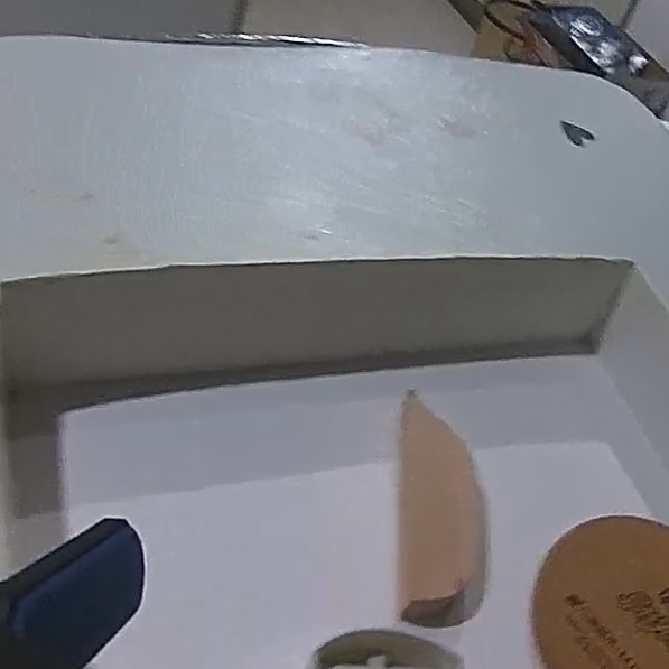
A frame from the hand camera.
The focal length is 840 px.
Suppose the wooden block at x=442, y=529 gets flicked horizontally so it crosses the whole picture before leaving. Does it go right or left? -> Left
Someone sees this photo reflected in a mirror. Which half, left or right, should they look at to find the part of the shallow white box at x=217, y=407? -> Right
